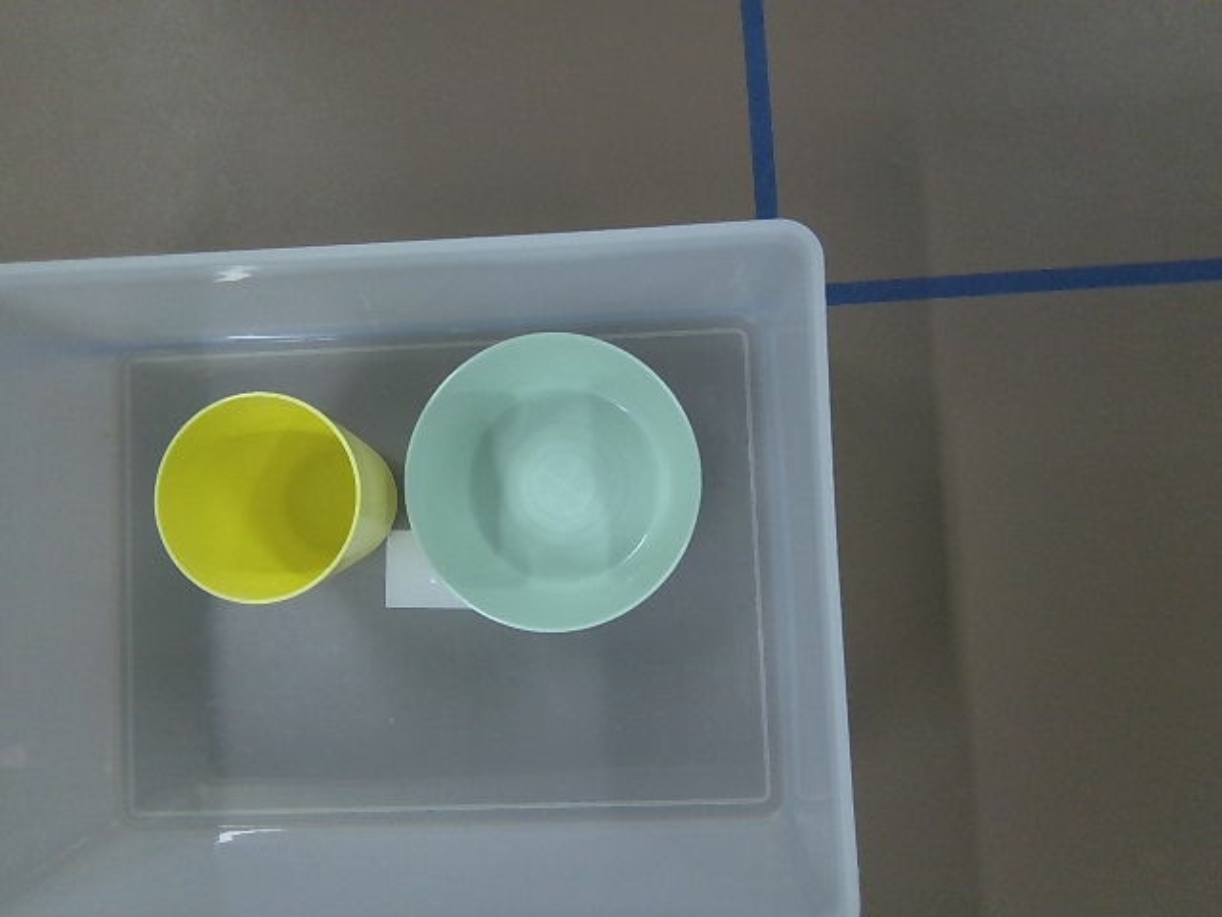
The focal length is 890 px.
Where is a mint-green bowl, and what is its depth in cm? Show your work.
Position in the image: (556, 505)
Edge pixels: (552, 333), (552, 631)
Size in the image = 631 - 333 = 298 px
True size ≈ 12.2 cm
Distance = focal length × true size / size in the image = 890 × 12.2 / 298 = 36.4 cm
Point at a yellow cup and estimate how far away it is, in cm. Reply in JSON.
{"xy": [258, 497], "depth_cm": 38.1}
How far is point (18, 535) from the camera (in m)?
0.36
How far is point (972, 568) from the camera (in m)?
0.39
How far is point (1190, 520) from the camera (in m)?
0.39
